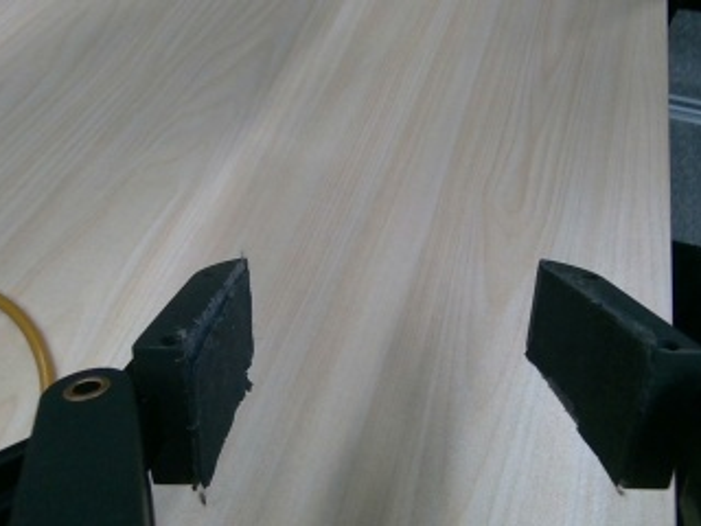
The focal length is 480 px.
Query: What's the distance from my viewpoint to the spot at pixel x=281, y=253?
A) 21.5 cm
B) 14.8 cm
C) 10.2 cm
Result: A
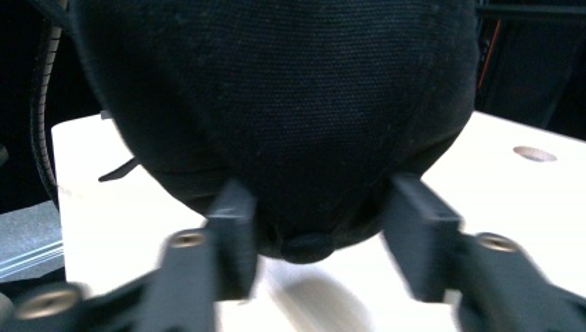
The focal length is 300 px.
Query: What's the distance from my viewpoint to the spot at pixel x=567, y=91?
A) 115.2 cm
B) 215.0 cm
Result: A
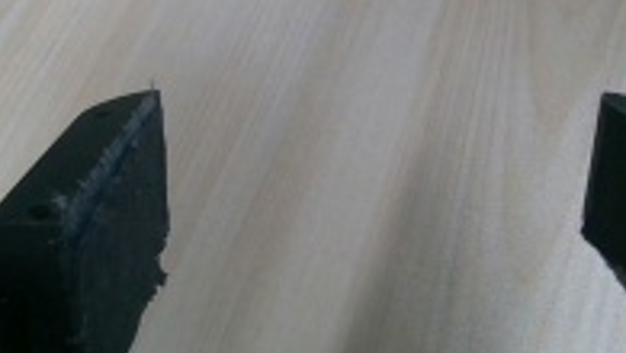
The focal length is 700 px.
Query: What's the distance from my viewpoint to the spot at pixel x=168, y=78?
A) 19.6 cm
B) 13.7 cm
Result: A
